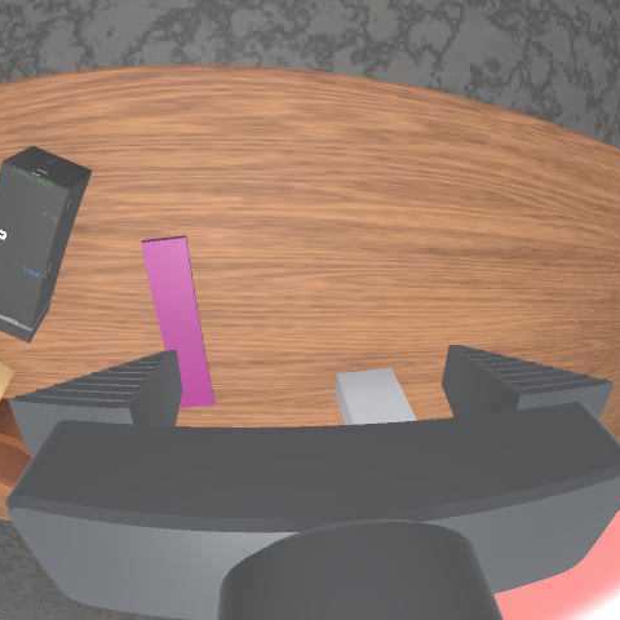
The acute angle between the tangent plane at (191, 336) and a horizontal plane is 0 deg.
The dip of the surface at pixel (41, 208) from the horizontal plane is 0 deg.
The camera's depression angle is 55 deg.
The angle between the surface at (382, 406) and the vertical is 0 deg.
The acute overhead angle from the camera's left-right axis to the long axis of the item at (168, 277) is 90 deg.
